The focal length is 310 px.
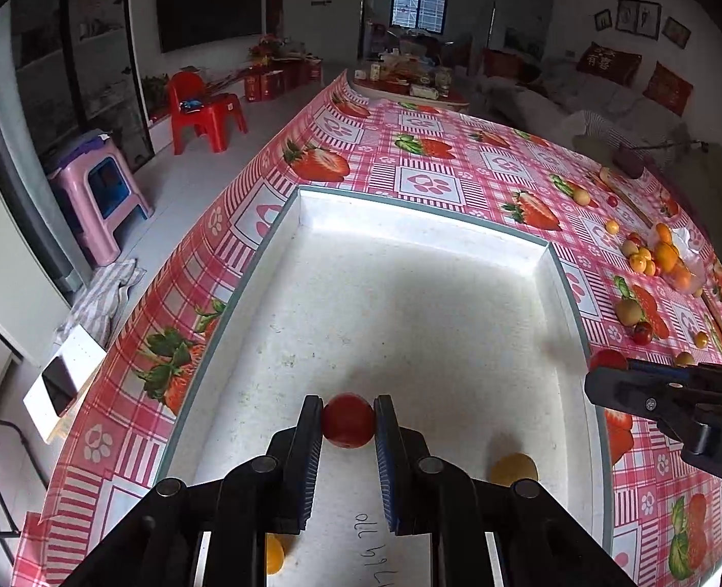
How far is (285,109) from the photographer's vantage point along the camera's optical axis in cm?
229.3

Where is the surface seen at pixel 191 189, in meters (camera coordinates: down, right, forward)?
(-0.533, -0.825, 1.341)

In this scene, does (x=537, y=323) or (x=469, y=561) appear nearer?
(x=469, y=561)

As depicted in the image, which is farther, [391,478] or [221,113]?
[221,113]

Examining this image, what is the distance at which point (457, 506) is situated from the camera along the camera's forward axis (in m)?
0.060

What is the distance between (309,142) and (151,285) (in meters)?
0.280

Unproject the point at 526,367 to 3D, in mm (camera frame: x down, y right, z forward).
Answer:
(46, 108, 180)

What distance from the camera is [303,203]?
239mm

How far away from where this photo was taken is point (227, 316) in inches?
5.83

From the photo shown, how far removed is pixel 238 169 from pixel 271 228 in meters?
1.559

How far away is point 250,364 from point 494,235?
0.200m

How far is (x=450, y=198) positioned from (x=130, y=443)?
1.104ft

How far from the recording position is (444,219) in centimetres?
23.3

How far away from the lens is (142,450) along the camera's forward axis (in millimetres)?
114

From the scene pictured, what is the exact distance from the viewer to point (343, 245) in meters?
0.239

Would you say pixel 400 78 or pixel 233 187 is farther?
pixel 400 78

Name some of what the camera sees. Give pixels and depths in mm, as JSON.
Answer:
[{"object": "red cherry tomato", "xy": [348, 420], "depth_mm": 109}, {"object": "white tray", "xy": [397, 302], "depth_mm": 205}, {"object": "yellow fruit", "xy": [514, 468], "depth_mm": 116}, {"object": "pink stool", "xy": [101, 195], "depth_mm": 902}, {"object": "red chair", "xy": [203, 111], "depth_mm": 1442}]

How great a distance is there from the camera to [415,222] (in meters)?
0.238
